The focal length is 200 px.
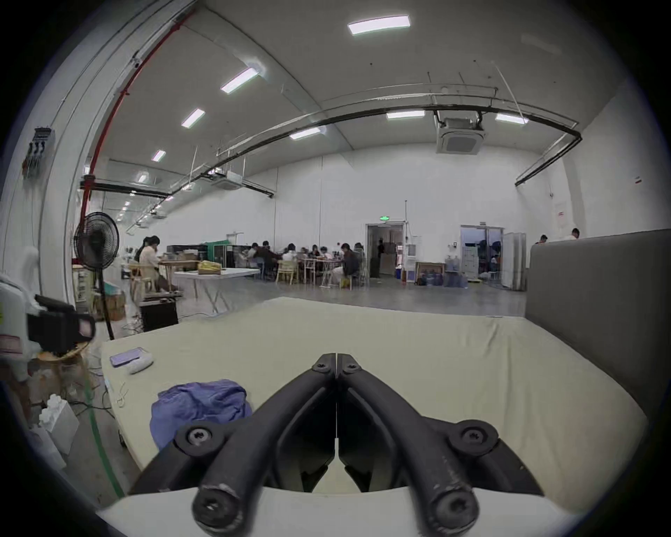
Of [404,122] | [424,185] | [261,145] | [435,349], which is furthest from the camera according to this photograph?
[424,185]

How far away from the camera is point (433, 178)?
615.2cm

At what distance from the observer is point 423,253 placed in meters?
6.454

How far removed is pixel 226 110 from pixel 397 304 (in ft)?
22.941

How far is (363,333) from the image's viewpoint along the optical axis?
938 millimetres

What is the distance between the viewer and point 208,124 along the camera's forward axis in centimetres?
451.5

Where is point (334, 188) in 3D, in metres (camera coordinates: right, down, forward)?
(-0.048, -3.238, 7.623)

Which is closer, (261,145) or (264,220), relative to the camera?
(261,145)

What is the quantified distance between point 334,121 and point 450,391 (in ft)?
14.749

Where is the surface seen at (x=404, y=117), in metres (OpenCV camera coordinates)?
(2.170, -4.778, 4.840)

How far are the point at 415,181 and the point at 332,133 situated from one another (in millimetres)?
3403

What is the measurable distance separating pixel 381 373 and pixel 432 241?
6707 mm

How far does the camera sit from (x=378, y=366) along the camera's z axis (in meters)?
0.626

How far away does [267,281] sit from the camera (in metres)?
6.055

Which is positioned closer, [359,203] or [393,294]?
[393,294]

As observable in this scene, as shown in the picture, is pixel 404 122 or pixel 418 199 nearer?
pixel 404 122

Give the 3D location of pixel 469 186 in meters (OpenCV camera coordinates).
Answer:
(4.784, -2.930, 5.649)

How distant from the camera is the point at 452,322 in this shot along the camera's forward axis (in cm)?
101.4

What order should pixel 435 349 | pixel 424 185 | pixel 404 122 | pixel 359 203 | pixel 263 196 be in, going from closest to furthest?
pixel 435 349 < pixel 404 122 < pixel 424 185 < pixel 359 203 < pixel 263 196

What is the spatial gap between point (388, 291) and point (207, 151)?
27.593 ft

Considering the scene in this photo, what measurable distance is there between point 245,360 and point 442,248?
273.45 inches

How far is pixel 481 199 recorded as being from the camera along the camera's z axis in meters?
5.514

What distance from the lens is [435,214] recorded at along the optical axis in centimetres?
622.7
